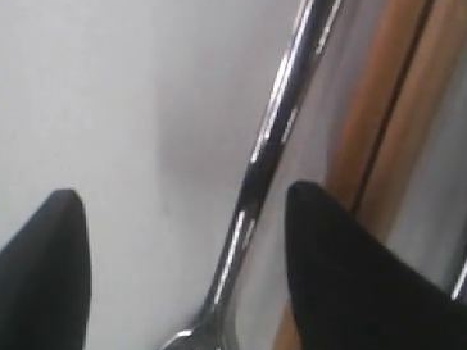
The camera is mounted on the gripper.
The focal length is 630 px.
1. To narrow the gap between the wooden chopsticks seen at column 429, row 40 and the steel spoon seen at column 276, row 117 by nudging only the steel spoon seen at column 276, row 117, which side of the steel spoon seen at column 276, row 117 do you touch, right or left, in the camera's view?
left
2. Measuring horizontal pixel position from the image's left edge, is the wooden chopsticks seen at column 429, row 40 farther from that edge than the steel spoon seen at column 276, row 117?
yes
